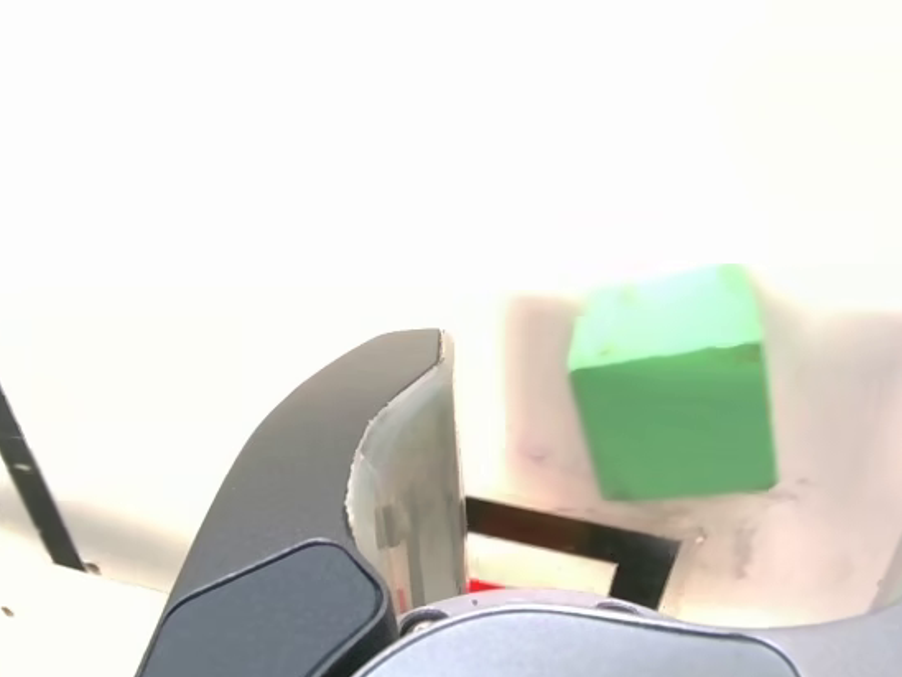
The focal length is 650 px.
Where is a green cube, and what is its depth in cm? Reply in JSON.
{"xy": [670, 338], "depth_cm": 13.8}
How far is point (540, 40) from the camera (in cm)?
14.2
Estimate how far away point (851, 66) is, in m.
0.130
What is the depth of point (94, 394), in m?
0.247
